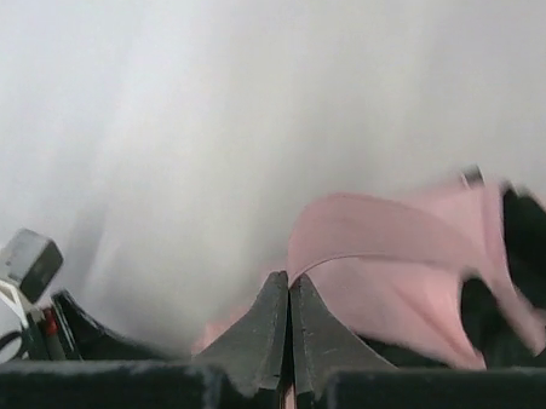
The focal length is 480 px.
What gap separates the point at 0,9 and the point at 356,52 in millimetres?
482

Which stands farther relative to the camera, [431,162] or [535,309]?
[431,162]

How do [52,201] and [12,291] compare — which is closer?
[12,291]

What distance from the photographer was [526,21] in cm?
39.4

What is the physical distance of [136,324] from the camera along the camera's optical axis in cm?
41.0

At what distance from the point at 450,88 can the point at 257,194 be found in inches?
7.29

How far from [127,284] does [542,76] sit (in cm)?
39.1

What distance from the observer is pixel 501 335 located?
274 mm

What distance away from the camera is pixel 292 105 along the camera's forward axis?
17.17 inches

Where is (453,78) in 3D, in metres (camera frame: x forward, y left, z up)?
(0.397, -0.150, 0.106)

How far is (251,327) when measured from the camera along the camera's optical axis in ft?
0.326

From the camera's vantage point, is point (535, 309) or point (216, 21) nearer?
point (535, 309)

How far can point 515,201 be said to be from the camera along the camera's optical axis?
1.025 ft

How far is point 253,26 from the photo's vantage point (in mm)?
486

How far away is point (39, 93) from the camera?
0.549 m

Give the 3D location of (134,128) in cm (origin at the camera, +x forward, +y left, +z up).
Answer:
(48.6, 13.9, 7.6)

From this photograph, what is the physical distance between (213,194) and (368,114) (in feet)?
0.501

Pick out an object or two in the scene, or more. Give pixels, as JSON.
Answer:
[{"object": "umbrella", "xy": [385, 235]}]
